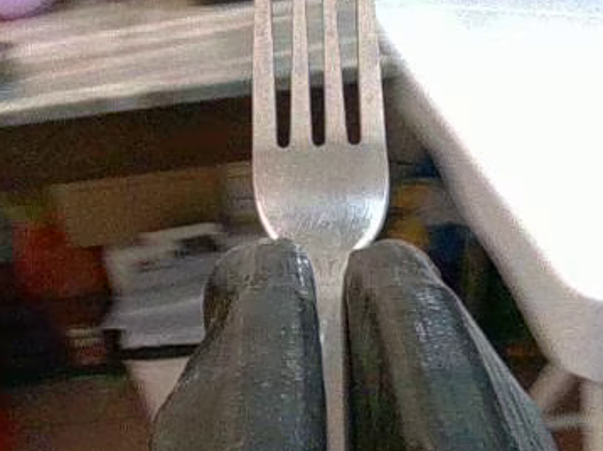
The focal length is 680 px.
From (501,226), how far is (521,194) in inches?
0.95

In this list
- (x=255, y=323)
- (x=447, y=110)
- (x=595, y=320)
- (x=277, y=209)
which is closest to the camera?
(x=255, y=323)

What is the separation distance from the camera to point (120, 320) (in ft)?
3.550

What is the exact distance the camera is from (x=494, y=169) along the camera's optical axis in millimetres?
450

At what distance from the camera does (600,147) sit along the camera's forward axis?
46.4 centimetres

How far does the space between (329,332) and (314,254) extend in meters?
0.022

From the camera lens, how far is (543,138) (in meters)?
0.484

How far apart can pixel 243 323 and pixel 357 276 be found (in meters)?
0.020

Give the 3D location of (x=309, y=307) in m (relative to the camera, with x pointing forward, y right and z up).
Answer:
(0.080, 0.001, -0.009)

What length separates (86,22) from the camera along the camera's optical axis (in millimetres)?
950

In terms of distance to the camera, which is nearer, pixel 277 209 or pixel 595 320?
pixel 277 209

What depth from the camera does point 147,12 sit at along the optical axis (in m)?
0.967

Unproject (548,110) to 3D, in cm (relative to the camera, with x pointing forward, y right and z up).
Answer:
(53.0, 18.8, 8.8)

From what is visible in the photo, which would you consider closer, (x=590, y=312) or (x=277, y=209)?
(x=277, y=209)

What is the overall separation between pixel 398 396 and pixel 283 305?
0.062 feet

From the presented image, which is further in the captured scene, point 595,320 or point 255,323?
point 595,320

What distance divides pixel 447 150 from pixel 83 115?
337 millimetres

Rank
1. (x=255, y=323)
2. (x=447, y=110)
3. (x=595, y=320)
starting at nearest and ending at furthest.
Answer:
(x=255, y=323) < (x=595, y=320) < (x=447, y=110)

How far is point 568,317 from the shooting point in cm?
32.7

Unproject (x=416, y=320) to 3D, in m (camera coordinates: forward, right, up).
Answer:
(0.073, 0.012, -0.010)

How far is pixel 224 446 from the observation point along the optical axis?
5.8 centimetres

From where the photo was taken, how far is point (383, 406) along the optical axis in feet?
0.217

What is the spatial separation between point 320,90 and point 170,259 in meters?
1.100
